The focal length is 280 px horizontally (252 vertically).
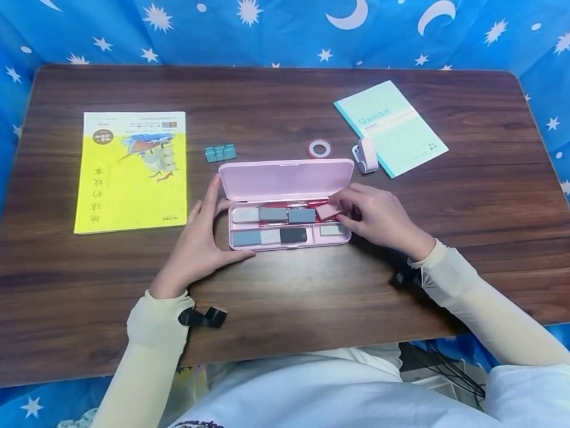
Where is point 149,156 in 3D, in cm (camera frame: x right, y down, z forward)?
(-23.5, -11.1, 52.0)

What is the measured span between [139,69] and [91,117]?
0.160 metres

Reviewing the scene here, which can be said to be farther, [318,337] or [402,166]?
[402,166]

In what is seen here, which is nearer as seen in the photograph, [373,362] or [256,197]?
[256,197]

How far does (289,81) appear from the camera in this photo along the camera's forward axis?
597 millimetres

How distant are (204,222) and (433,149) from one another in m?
0.451

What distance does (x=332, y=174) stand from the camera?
0.472 m

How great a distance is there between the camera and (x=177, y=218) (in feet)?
1.599

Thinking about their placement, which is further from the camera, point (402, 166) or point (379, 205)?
point (402, 166)

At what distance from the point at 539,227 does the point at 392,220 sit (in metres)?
0.343

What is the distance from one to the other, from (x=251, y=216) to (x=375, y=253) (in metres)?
0.223

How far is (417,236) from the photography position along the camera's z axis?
0.389 m

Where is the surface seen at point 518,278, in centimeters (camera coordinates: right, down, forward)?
(41.0, 12.6, 46.6)

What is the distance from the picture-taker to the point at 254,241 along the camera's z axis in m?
0.476

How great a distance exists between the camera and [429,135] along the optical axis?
1.804 ft

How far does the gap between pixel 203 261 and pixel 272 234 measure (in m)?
0.119

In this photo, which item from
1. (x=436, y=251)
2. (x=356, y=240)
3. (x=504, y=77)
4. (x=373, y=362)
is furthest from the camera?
(x=504, y=77)

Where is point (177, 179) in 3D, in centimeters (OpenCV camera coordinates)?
(-18.3, -6.6, 50.9)

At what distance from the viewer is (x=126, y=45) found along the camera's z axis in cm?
55.4

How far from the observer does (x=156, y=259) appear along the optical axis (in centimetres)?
48.2

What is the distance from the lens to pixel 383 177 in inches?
20.66

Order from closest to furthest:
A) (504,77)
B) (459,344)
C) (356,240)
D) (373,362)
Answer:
(356,240), (373,362), (504,77), (459,344)

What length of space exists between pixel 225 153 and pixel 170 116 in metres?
0.138
